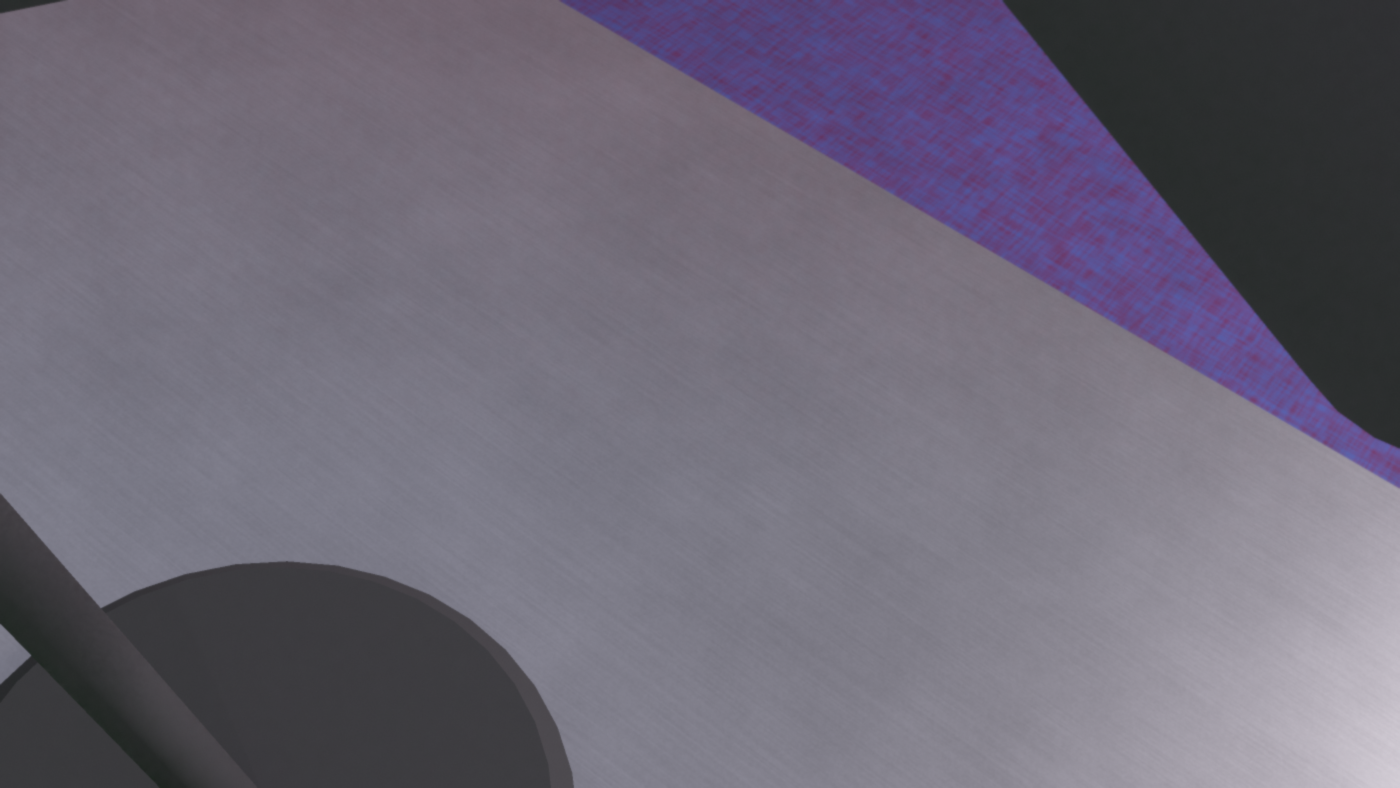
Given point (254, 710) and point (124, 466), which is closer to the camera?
point (254, 710)

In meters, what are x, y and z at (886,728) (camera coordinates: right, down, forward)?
(0.040, 0.071, 0.352)

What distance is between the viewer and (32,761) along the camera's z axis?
0.995 feet

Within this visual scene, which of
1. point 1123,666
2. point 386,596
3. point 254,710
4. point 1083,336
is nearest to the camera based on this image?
point 254,710

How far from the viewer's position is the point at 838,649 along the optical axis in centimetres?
36.3

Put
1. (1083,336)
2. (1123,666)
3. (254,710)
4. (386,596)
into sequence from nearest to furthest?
(254,710) < (386,596) < (1123,666) < (1083,336)

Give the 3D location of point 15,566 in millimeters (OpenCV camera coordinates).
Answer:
(-97, 24, 234)

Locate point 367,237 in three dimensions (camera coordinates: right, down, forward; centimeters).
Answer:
(-8.6, -4.1, 42.8)

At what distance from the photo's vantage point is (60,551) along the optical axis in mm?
354

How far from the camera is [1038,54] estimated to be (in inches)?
75.44

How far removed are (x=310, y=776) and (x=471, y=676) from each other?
37 millimetres

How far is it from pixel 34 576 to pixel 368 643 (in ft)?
0.324

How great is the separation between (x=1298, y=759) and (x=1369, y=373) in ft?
0.651

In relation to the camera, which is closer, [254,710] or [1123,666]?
[254,710]

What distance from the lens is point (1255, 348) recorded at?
163.9 cm

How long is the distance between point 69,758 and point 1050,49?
229mm

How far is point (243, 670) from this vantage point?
321 mm

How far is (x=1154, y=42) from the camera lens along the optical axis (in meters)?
0.155

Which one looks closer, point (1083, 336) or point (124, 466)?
point (124, 466)

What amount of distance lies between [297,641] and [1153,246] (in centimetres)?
151.3

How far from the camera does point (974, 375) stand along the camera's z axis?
16.67 inches

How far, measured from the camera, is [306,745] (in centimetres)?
31.2

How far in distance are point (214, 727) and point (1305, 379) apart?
1.478 meters
